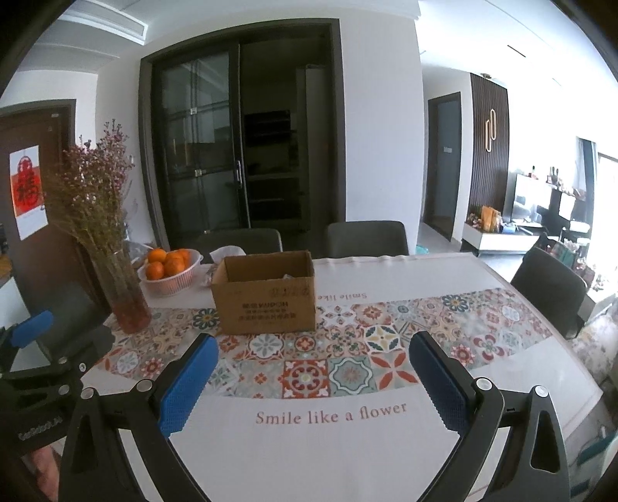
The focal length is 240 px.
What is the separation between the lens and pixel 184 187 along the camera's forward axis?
1.660 metres

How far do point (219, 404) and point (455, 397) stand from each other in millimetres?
453

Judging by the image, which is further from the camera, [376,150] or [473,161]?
[473,161]

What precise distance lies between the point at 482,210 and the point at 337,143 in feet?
6.708

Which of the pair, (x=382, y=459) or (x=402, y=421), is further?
(x=402, y=421)

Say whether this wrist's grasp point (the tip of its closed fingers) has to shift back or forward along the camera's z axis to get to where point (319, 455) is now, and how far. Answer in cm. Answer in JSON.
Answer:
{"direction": "forward", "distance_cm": 16.7}

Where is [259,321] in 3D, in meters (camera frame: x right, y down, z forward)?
(-0.126, 0.130, 0.544)

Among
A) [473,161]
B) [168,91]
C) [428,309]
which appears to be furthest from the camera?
[473,161]

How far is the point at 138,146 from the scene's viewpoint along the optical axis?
133.6cm

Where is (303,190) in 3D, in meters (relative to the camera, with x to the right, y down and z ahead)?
(-0.074, -0.604, 1.854)

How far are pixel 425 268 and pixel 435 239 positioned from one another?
2595 millimetres

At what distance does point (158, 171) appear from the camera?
1550 millimetres

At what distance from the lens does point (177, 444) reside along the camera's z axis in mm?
288

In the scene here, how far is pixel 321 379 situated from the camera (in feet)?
1.466

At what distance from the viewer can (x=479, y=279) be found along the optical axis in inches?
29.01

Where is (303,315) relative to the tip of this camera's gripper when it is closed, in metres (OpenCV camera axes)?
(-0.021, 0.079, 0.417)

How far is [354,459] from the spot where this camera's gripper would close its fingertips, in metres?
0.324

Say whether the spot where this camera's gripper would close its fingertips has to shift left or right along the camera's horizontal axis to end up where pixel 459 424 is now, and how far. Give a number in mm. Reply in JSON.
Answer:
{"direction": "right", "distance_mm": 51}

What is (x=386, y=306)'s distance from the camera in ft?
2.132

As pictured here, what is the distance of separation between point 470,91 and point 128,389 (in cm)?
359.9

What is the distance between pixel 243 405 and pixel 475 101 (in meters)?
3.346

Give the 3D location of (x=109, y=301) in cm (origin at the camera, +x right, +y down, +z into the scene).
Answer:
(-57.9, 10.1, 48.8)

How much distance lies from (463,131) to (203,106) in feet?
9.526

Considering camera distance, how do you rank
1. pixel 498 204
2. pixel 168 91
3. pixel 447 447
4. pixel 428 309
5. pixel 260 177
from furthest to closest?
1. pixel 260 177
2. pixel 498 204
3. pixel 168 91
4. pixel 428 309
5. pixel 447 447

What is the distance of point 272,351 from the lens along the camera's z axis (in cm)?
51.9

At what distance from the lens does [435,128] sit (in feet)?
9.779

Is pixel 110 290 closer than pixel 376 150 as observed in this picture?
Yes
